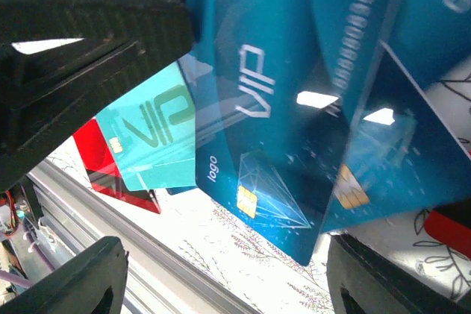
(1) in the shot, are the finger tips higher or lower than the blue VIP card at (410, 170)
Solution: Lower.
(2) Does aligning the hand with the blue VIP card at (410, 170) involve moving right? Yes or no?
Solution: Yes.
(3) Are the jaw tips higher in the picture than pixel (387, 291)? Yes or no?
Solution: Yes.
